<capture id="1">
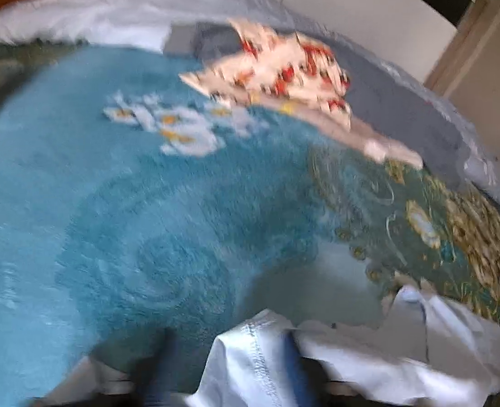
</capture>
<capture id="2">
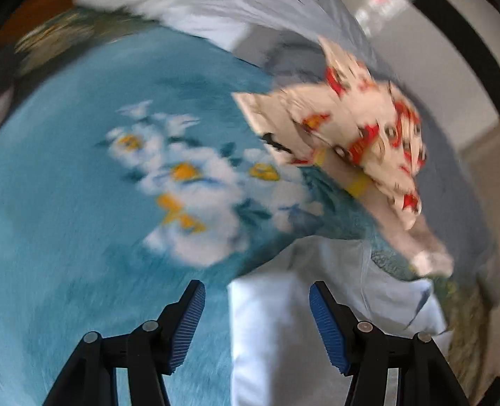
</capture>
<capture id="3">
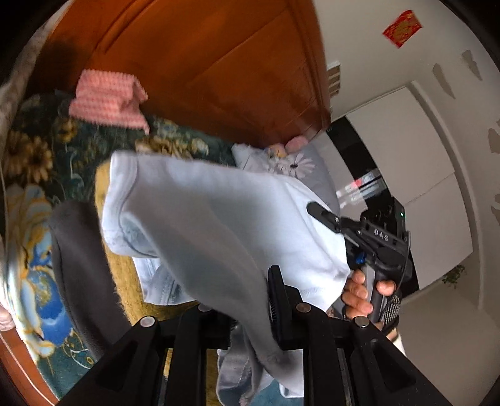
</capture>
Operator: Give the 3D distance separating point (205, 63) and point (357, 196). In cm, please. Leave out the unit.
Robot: 175.5
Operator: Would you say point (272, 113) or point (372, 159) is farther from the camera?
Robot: point (372, 159)
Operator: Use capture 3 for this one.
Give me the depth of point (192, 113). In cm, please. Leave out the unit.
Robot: 55.2
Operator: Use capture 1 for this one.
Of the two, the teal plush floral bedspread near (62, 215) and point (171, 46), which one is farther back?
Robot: point (171, 46)
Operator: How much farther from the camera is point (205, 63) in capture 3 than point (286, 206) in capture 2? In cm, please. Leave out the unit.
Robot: 17.4
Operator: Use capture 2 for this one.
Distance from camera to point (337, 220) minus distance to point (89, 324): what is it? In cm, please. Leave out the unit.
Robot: 11.5
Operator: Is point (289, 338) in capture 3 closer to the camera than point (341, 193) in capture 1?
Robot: yes
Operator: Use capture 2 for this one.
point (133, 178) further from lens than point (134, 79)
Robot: no
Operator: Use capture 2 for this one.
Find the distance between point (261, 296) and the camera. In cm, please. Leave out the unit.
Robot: 13.8
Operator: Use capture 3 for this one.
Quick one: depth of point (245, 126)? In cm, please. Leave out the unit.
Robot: 82.0
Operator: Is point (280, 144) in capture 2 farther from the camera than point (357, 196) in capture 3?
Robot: no
